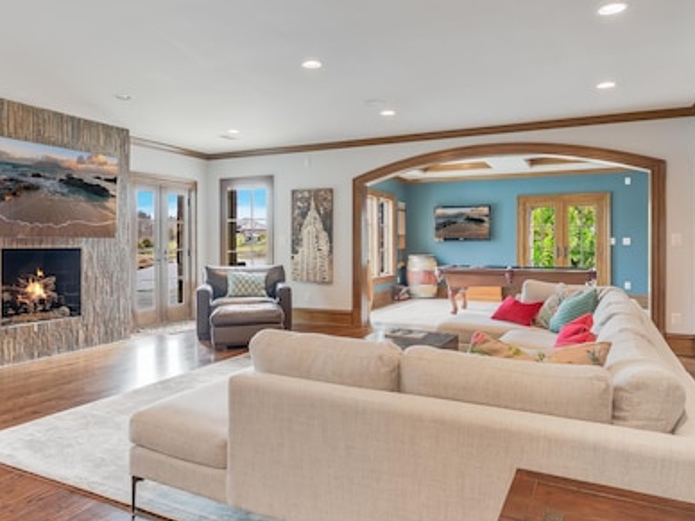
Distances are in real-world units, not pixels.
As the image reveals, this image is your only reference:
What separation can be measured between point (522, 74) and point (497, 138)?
207 centimetres

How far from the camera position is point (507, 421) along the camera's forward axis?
1756mm

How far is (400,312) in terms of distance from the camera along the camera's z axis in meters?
9.39

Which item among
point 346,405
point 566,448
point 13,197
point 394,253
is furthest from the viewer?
point 394,253

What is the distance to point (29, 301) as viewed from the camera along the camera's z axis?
215 inches

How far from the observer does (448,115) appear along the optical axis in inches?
231

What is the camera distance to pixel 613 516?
3.98ft

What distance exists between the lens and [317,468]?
80.5 inches

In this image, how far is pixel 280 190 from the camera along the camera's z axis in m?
7.87

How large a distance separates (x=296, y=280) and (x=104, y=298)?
267 cm

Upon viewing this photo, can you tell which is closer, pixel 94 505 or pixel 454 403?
pixel 454 403

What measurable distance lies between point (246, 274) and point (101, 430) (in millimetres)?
3425

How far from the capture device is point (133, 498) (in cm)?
243

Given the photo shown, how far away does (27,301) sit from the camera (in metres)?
5.45

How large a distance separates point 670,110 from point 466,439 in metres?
5.39

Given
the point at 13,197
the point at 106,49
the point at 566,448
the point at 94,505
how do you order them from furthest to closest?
the point at 13,197 → the point at 106,49 → the point at 94,505 → the point at 566,448

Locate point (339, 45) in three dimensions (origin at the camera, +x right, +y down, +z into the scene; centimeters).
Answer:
(-6, -153, 371)

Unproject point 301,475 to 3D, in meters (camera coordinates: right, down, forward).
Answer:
(-0.18, 0.82, 2.07)

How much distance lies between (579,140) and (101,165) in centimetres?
547

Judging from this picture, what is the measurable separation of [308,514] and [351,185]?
5.66 m

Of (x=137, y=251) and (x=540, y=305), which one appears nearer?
(x=540, y=305)

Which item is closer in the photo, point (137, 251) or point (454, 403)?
point (454, 403)

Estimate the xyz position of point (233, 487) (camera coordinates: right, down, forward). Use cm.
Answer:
(-47, 93, 222)
